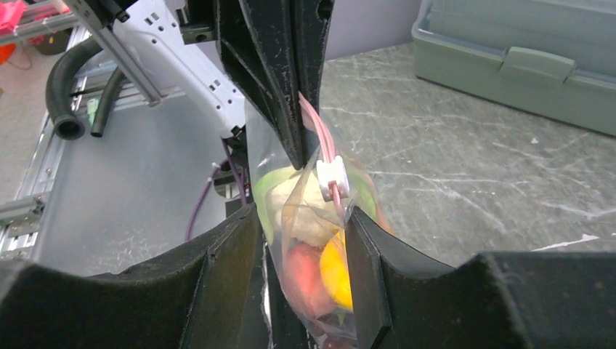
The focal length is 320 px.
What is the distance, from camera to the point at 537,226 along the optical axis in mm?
477

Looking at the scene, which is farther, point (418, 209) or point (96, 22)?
point (418, 209)

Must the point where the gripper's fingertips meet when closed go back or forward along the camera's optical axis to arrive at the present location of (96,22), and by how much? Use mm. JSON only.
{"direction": "forward", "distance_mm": 227}

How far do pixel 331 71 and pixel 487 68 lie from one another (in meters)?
0.315

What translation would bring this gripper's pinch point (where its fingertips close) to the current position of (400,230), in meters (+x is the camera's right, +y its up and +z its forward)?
(0.145, -0.073, 0.354)

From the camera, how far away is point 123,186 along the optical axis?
2.064 feet

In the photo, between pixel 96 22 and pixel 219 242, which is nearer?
pixel 219 242

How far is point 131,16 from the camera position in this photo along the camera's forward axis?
369 millimetres

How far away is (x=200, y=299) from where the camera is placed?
0.247ft

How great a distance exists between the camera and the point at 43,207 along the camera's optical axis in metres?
0.630

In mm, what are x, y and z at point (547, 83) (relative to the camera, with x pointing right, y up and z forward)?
(376, 143, 502)

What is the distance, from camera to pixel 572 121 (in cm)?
54.6

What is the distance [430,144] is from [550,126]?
0.216 m

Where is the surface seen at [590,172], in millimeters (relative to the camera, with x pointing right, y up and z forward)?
(452, 1, 508)

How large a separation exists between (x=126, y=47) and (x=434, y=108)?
24.96 inches

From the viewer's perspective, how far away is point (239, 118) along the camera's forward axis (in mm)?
451

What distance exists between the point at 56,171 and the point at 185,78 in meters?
0.485

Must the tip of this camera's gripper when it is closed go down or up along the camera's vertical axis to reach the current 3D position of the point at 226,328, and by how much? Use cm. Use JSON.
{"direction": "down", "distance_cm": 3.0}

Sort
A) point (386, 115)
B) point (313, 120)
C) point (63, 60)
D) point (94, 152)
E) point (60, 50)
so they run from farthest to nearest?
point (60, 50)
point (63, 60)
point (94, 152)
point (386, 115)
point (313, 120)

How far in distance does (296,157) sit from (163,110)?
2.155 feet

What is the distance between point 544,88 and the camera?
0.513 metres

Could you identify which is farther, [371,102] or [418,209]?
[371,102]

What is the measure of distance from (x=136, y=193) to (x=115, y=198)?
0.045 metres

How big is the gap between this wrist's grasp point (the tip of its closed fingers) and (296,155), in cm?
3.7

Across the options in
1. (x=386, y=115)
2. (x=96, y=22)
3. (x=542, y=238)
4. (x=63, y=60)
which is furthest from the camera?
(x=63, y=60)

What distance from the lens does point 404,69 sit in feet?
2.243

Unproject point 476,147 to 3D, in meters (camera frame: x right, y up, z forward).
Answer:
(0.291, 0.045, 0.561)
